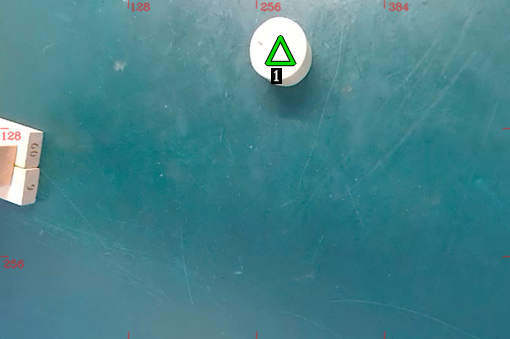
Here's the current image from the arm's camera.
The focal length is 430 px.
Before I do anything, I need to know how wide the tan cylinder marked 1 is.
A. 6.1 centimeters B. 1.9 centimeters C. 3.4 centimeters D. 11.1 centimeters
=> C
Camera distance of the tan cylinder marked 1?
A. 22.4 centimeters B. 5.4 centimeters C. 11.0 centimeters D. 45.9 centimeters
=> A
